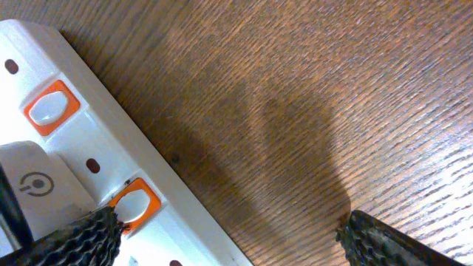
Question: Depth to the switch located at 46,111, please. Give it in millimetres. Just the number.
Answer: 99

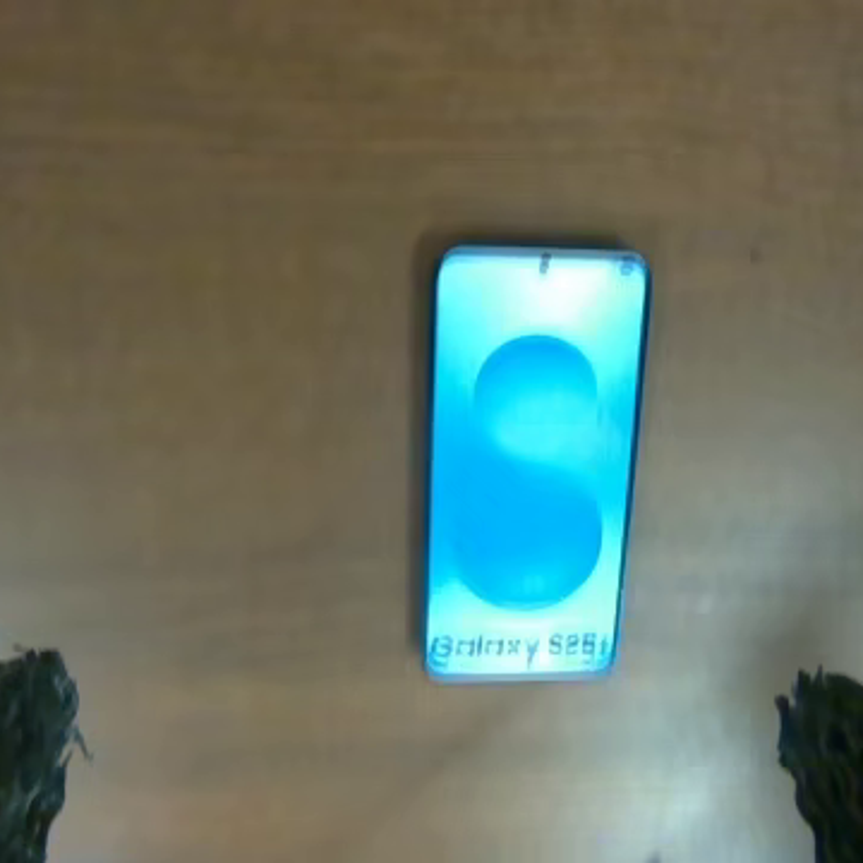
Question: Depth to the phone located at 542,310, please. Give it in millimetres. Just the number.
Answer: 266

